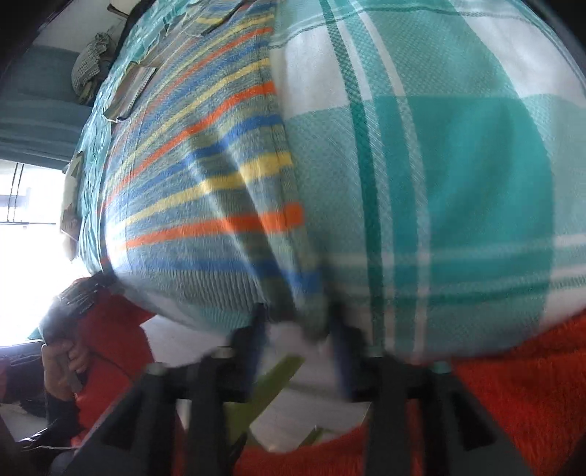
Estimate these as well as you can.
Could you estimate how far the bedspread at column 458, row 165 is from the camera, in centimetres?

7.3 cm

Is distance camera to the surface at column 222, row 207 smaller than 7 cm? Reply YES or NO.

NO

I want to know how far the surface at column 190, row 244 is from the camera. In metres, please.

0.145 m

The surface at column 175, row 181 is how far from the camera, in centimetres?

14.9 cm

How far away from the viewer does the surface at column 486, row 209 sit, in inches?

2.7 in

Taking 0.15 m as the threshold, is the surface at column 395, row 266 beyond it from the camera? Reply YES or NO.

NO

